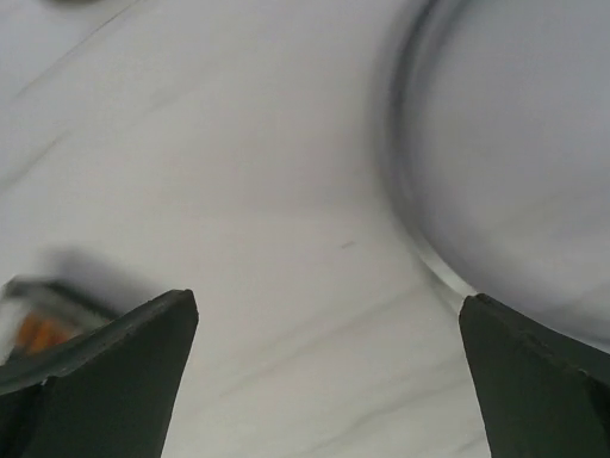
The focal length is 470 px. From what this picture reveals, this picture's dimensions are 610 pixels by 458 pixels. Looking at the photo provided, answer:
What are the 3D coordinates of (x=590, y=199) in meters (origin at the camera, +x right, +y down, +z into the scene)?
(0.153, -0.016, 0.240)

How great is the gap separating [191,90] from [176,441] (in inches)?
8.58

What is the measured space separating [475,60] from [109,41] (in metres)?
0.241

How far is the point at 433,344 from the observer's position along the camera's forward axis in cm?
24.9

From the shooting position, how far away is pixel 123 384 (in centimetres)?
10.0

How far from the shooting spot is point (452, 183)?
0.845 feet

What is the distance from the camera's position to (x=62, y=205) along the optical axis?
0.322 m

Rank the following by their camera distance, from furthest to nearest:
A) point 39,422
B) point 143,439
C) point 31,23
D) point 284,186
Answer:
point 31,23 → point 284,186 → point 143,439 → point 39,422

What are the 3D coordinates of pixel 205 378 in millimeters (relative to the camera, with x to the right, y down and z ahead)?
(-59, 89, 280)

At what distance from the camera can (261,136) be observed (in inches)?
11.47

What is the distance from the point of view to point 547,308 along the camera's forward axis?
0.237 meters

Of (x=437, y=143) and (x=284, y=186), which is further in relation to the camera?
(x=284, y=186)

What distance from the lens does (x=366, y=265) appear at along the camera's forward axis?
0.265 meters

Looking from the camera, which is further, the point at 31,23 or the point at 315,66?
the point at 31,23

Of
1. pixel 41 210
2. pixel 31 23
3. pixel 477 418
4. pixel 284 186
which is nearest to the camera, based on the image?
pixel 477 418

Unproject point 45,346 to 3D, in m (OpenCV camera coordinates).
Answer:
(-0.148, 0.067, 0.274)

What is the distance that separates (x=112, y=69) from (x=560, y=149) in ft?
0.940

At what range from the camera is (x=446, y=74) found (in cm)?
26.5

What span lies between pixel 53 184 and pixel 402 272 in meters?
0.240

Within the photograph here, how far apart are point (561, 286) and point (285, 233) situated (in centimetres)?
15.6

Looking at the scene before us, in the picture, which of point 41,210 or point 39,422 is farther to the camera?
point 41,210

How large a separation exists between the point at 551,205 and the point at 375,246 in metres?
0.097

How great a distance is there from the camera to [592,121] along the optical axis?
0.244 metres
